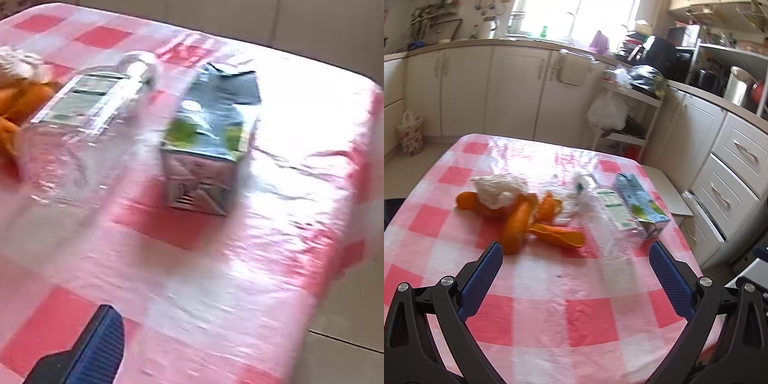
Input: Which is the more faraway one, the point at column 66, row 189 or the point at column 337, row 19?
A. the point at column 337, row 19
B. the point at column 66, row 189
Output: A
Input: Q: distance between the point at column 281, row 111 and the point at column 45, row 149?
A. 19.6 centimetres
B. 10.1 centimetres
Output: A
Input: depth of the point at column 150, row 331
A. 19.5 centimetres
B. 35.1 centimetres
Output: A
